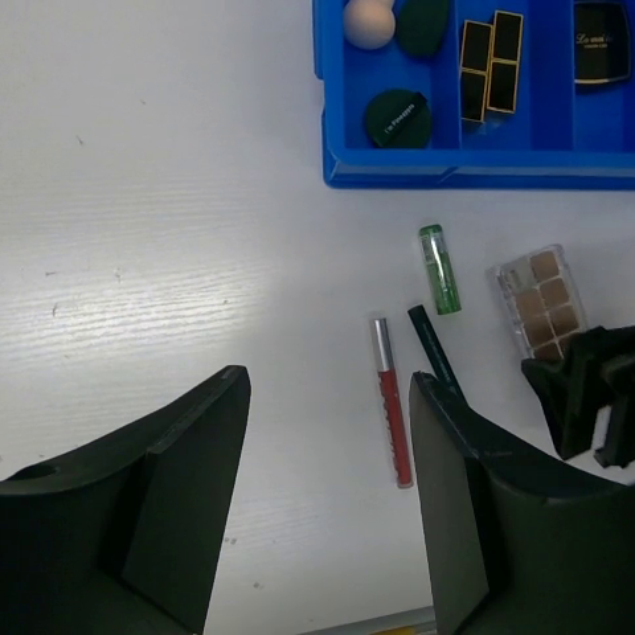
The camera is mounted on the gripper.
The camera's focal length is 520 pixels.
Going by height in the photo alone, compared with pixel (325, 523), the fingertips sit higher.
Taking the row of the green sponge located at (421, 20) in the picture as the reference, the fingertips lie below it.
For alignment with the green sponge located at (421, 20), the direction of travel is right.
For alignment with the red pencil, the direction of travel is right.
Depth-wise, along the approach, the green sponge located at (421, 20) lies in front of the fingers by 32.0cm.
